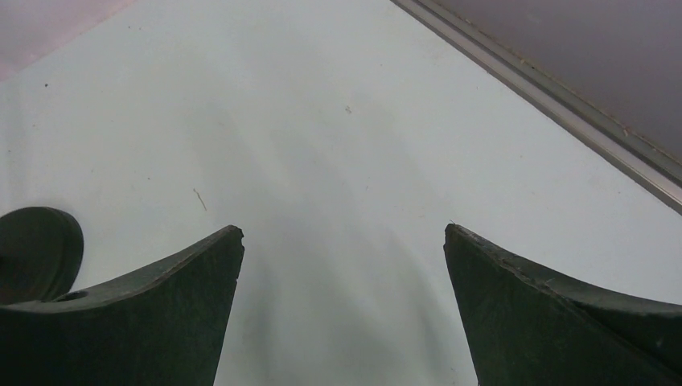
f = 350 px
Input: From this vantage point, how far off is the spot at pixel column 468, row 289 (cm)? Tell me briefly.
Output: Roughly 12.3 cm.
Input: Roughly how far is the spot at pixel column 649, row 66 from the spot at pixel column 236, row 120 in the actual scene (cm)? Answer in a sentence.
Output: I get 31.2 cm.
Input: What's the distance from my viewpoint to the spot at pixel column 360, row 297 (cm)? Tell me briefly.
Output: Depth: 22.0 cm.
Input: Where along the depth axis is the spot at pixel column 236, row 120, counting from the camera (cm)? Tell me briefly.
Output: 30.8 cm or so.
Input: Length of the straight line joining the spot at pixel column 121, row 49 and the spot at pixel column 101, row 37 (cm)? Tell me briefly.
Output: Around 4.7 cm.
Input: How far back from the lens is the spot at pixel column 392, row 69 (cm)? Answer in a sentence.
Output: The spot at pixel column 392, row 69 sits about 29.7 cm away.
